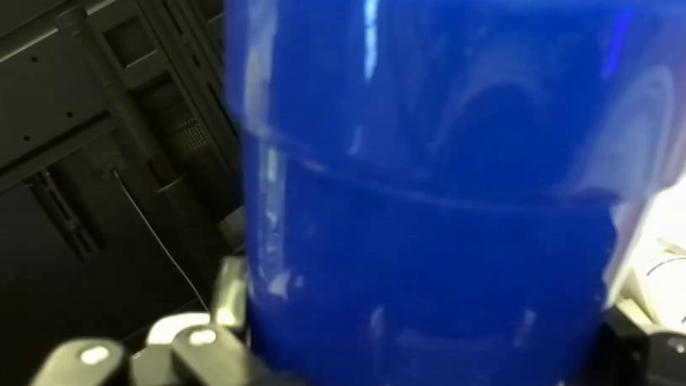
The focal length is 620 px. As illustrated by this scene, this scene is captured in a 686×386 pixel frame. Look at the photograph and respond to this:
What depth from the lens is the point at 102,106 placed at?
94.6 cm

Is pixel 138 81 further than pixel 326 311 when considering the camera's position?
Yes

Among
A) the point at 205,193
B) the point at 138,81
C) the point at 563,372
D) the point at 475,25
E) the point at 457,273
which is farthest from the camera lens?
the point at 205,193

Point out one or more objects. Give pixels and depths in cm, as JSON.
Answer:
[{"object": "cup", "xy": [452, 169], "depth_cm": 8.8}]

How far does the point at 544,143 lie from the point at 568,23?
16 mm

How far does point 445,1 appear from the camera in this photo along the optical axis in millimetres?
76

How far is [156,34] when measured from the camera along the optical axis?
2.982 feet

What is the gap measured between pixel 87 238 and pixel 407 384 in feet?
3.259

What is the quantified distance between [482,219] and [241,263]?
0.234 feet

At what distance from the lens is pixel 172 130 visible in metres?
0.978

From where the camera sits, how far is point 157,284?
1053mm

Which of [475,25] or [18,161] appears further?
[18,161]

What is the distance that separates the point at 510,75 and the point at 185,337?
73 millimetres

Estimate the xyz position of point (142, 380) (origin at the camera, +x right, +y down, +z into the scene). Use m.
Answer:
(-0.036, 0.034, 0.107)

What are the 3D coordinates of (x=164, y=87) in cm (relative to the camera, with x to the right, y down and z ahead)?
(-28.1, -16.7, 95.3)

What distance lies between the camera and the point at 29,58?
0.907 m

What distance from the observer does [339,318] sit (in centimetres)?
11.0

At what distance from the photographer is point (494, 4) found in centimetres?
7.6
